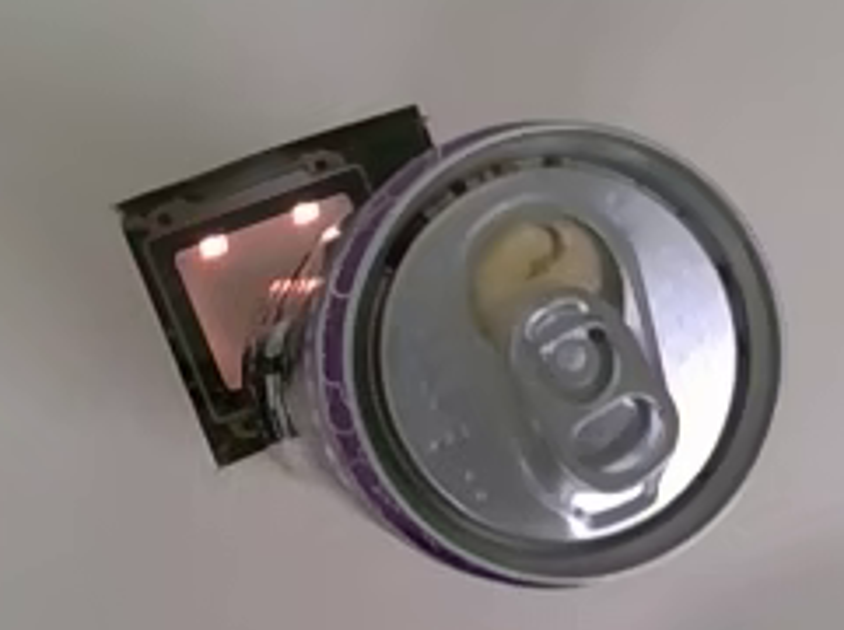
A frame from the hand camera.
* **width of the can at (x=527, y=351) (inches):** 2
